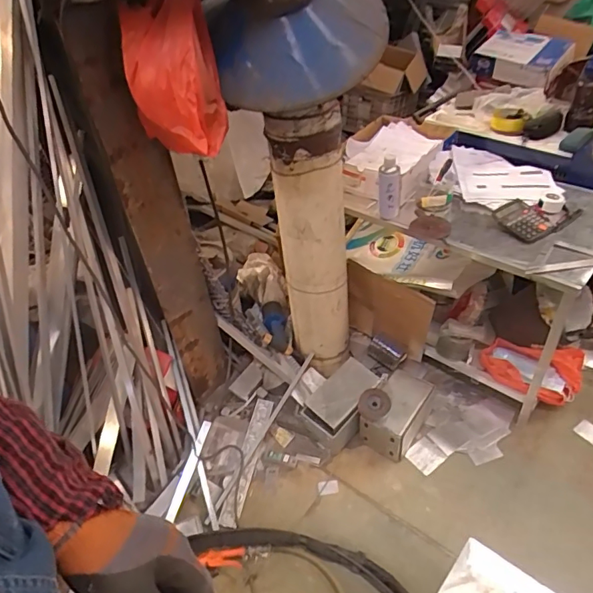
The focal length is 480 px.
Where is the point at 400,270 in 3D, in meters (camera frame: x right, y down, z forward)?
(0.359, -0.089, 1.655)

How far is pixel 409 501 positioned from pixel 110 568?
1.189m

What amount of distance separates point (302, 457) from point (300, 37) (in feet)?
3.890

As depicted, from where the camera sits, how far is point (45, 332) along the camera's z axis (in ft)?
4.287

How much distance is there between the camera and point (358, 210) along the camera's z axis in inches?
59.43

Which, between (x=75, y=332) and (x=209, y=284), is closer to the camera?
(x=75, y=332)

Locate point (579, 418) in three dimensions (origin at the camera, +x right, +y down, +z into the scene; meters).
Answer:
(0.890, 0.384, 1.505)

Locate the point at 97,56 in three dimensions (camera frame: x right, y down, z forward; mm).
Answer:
(-431, -519, 1034)

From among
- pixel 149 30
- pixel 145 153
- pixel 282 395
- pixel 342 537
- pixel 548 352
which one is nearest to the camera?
pixel 149 30

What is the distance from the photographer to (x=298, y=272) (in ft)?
4.755

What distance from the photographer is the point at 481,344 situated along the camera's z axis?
63.16 inches

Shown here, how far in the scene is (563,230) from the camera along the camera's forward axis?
4.233 feet

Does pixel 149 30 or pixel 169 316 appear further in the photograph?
pixel 169 316

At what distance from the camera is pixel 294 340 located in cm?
167.5

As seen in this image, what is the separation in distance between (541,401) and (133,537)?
142.5 cm

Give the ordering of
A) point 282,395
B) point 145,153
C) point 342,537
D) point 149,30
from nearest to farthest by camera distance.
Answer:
point 149,30 < point 145,153 < point 342,537 < point 282,395

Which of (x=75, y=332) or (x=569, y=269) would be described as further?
(x=75, y=332)

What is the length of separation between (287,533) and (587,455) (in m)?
0.910

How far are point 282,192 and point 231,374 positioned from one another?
767 millimetres

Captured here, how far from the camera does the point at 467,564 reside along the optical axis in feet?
1.857

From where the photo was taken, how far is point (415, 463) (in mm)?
1465

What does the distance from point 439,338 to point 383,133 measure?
0.739 meters

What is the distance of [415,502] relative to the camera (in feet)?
4.548
